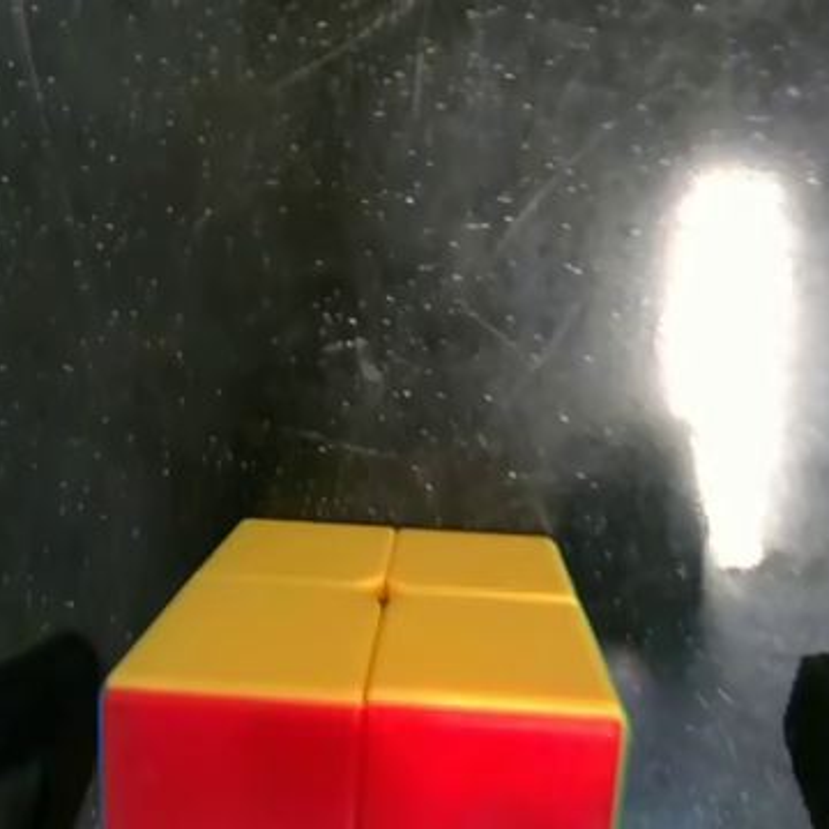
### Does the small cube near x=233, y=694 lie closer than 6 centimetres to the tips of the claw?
Yes.

